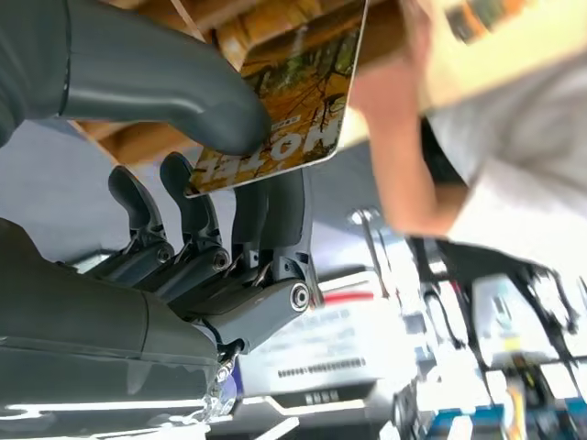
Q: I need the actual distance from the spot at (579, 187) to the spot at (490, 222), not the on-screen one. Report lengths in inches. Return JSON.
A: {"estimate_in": 3.4}
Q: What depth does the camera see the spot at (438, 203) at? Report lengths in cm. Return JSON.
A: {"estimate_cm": 40.5}
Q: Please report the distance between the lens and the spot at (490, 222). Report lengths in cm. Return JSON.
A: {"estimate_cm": 39.9}
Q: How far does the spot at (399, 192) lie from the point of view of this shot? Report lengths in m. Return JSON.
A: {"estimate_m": 0.386}
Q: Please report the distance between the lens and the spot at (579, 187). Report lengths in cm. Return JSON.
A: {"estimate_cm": 39.4}
